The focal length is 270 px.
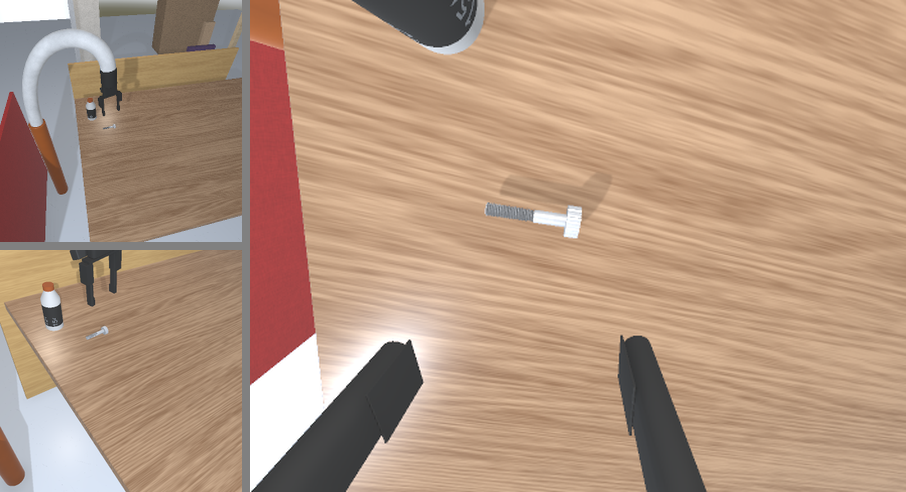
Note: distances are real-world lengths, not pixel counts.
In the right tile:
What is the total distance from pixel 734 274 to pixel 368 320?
33.2 cm

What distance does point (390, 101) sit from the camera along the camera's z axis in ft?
0.59

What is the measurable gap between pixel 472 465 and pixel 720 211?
396mm

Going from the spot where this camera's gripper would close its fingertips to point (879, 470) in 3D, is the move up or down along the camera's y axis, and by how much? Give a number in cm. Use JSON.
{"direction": "down", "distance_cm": 27.5}

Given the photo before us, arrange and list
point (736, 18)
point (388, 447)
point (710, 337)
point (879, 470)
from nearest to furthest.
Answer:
point (736, 18) < point (710, 337) < point (388, 447) < point (879, 470)

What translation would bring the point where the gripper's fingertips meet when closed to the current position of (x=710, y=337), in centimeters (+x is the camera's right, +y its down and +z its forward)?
(15.4, 5.2, 17.5)

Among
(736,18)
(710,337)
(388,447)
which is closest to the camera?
(736,18)

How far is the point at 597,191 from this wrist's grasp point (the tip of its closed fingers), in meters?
0.14

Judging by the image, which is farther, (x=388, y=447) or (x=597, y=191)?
(x=388, y=447)

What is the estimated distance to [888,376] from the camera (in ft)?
1.01

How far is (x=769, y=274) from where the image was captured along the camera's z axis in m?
0.25

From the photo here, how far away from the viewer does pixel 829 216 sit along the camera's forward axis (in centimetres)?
22.9

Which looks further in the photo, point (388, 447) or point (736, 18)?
point (388, 447)

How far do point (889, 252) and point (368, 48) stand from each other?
441mm

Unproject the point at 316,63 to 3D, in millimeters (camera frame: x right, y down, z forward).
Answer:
(-165, -115, 170)

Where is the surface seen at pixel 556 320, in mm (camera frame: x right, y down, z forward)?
(-21, 70, 254)

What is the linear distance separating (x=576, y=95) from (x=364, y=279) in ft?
0.74

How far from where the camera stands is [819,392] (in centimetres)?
31.1

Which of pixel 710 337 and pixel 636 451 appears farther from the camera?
pixel 636 451

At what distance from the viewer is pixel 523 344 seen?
0.858 ft

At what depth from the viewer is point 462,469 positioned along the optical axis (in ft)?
1.07

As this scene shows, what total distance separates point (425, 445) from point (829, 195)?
472 millimetres

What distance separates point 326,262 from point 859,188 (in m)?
0.44

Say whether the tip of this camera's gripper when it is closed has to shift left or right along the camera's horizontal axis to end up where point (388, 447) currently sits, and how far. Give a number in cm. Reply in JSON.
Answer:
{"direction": "left", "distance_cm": 19.4}

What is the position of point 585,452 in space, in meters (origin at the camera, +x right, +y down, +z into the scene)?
(0.009, 0.251, 0.329)

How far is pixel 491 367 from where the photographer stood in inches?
10.64

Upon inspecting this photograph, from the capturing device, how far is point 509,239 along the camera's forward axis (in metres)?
0.22
